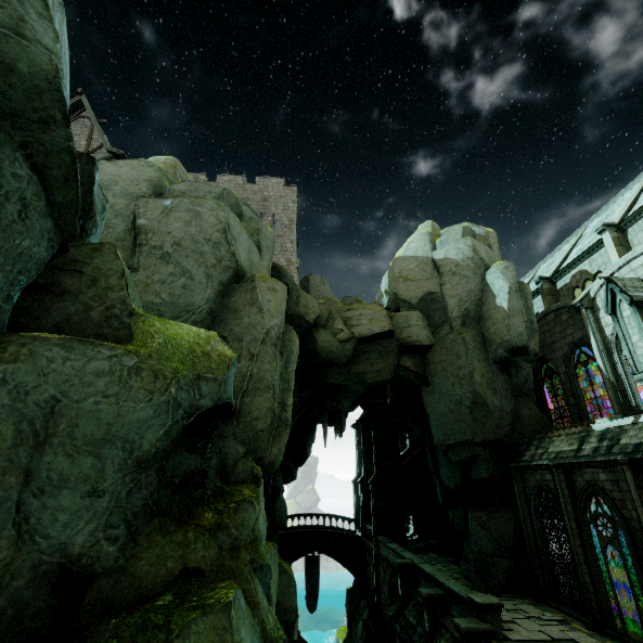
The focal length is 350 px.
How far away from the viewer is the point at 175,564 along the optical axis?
460 cm

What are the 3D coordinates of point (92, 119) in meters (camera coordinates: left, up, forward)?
(16.78, 14.80, 25.03)

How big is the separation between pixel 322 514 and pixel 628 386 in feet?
104

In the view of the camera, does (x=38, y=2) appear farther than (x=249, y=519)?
No

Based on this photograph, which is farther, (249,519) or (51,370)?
(249,519)

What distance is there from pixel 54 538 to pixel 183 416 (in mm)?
1937

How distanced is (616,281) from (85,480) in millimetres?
15661

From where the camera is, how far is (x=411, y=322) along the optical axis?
21973mm

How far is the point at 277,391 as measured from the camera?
9.69 metres

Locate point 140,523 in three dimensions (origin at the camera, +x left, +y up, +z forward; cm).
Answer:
(250, -277, 471)

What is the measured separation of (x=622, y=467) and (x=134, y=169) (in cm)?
2023

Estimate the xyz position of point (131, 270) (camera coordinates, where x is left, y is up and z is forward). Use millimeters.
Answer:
(5251, 1416, 9461)

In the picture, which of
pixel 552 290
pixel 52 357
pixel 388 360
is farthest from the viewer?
pixel 552 290

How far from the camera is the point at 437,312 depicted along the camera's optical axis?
23.0m

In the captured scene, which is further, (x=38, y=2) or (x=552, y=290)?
(x=552, y=290)

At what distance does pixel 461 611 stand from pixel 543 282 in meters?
22.0

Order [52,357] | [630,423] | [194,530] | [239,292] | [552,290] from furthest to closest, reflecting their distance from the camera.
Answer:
[552,290] > [630,423] > [239,292] > [194,530] > [52,357]

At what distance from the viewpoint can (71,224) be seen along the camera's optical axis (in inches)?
191

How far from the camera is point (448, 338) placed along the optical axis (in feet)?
68.9

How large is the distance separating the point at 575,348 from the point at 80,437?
23.5 meters

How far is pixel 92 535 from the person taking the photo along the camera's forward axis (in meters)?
4.17

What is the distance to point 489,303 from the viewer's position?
20.9 metres

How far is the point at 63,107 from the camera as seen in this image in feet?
14.3
